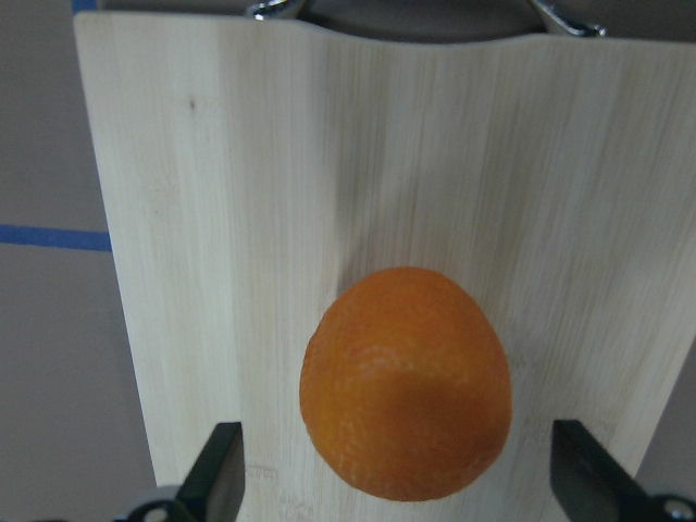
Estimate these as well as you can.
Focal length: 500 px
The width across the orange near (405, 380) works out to 72 millimeters.
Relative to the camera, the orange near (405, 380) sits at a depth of 149 millimeters.
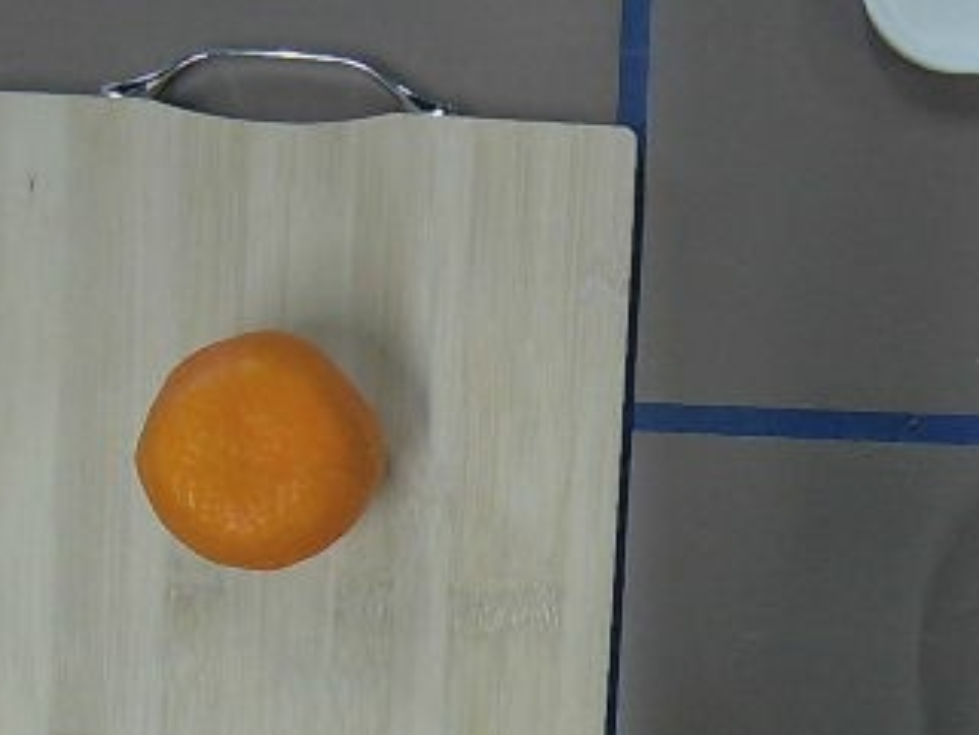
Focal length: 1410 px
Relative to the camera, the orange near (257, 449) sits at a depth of 411 millimeters.
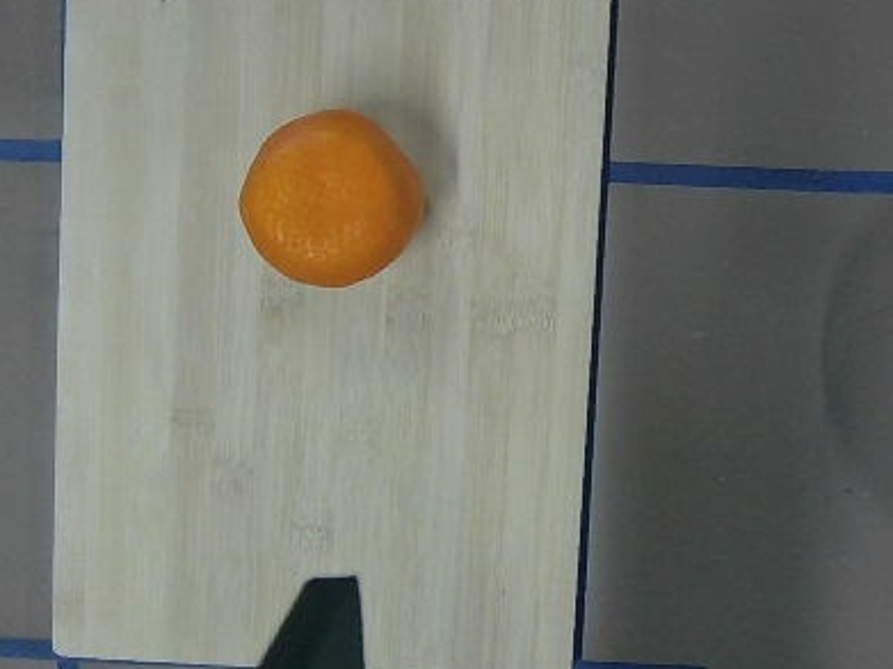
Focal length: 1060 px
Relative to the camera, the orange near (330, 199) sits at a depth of 414 millimeters.
